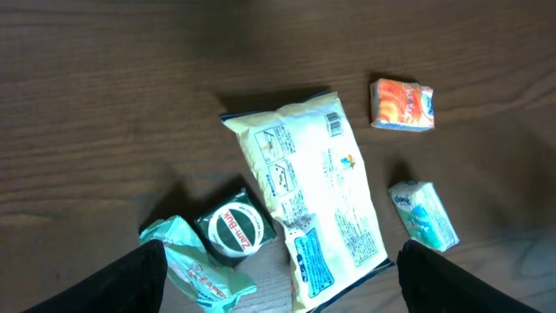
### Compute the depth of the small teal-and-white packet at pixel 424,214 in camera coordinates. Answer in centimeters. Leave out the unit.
29.6

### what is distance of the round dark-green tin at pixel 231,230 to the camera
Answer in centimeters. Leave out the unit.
28.6

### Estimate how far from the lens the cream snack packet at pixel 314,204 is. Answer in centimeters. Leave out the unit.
28.9

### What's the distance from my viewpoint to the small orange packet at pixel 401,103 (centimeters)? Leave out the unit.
31.5

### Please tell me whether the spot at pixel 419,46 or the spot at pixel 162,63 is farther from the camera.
spot at pixel 419,46

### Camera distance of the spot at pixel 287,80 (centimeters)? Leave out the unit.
32.6

